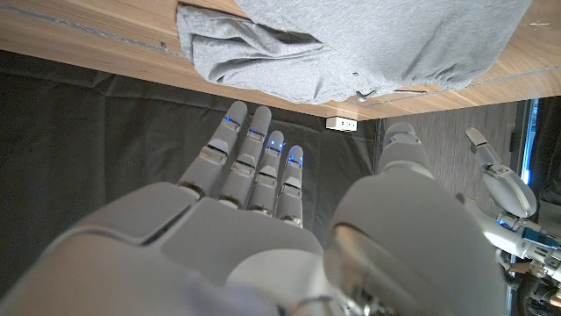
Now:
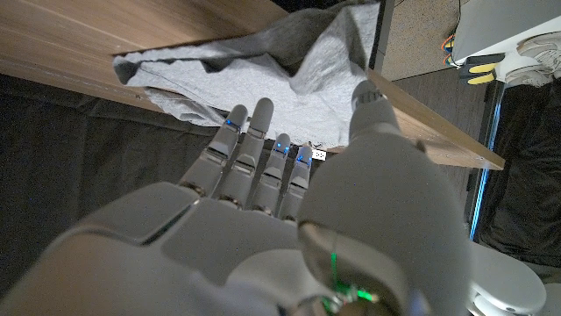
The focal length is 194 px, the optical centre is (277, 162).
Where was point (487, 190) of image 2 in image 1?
[538, 144]
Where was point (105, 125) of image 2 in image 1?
[124, 106]
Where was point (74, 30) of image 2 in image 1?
out of view
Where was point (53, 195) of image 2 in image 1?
[78, 186]
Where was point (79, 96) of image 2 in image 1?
[93, 74]
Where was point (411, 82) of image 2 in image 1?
hidden
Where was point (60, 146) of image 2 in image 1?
[78, 131]
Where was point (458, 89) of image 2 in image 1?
hidden
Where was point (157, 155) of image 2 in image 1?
[182, 136]
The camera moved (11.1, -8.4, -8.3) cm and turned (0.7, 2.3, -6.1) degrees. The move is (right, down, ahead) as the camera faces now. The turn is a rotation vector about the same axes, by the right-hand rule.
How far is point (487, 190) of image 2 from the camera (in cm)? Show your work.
In image 1: (538, 144)
Lens distortion: small
Corrected for the turn = (538, 144) rotated by (-0.7, -2.3, 6.1) degrees = (517, 173)
Parallax in x = 517 - 487 = 30 px
Pixels from centre = 517 - 277 = 240 px
Depth = (focal length * move right - pixels from centre * move ahead) / parallax = (194 * 11.1 - 240 * (-8.3)) / 30 = (2153.4 - (-1992)) / 30 = 4145.4 / 30 = 138.2 cm
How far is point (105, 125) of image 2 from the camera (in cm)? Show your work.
In image 1: (124, 106)
Lens distortion: small
Corrected for the turn = (124, 106) rotated by (-0.7, -2.3, 6.1) degrees = (119, 90)
Parallax in y = 90 - 125 = -35 px
Pixels from centre = 90 - 162 = -72 px
Depth = (focal length * move down - pixels from centre * move ahead) / parallax = (194 * (-8.4) - (-72) * (-8.3)) / (-35) = (-1629.6 - 597.6) / (-35) = -2227.2 / (-35) = 63.6 cm
